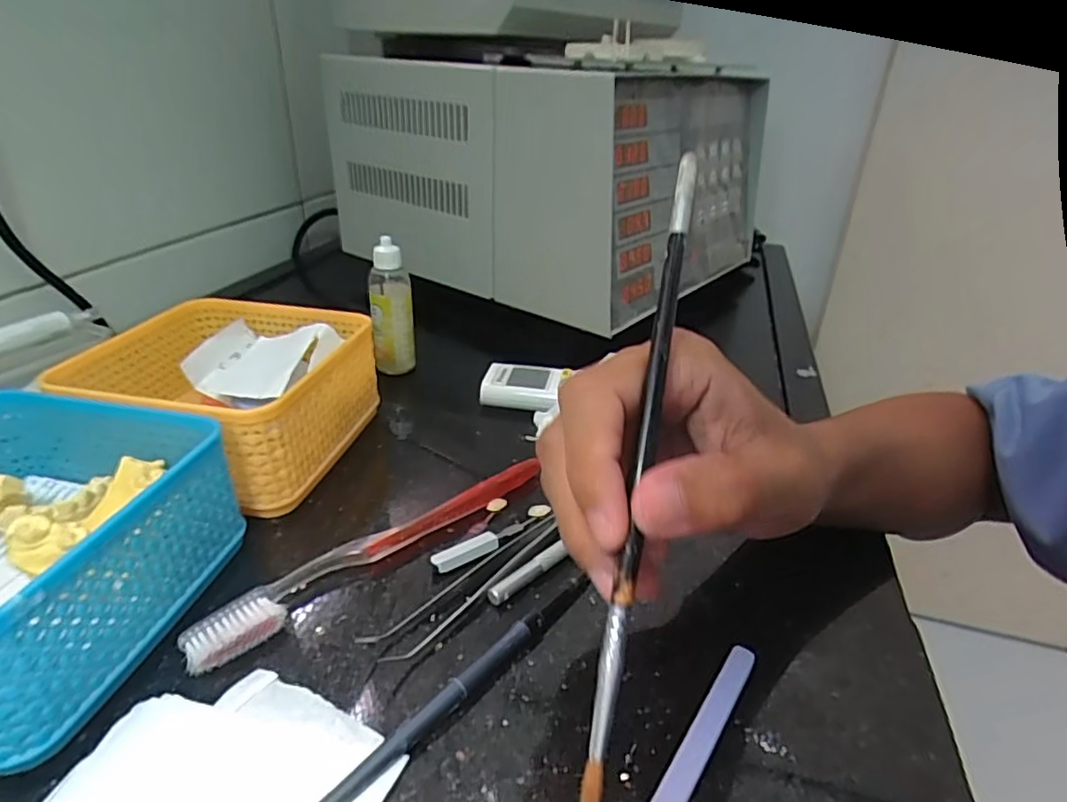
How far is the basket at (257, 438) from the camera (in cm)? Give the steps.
Edge pixels: (36, 387), (379, 387)
Actual span parallel to the image plane: about 19.7 cm
Span in the image = 379 - 36 = 343 px
Focal length: about 610 px
Distance = focal length * actual span / span in the image = 610 * 19.7 / 343 = 35.0 cm
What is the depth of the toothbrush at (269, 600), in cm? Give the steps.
Edge pixels: (185, 660), (532, 458)
Actual span parallel to the image plane: about 19.0 cm
Span in the image = sqrt((532 - 185)^2 + (660 - 458)^2) = 402 px
Distance = focal length * actual span / span in the image = 610 * 19.0 / 402 = 28.8 cm
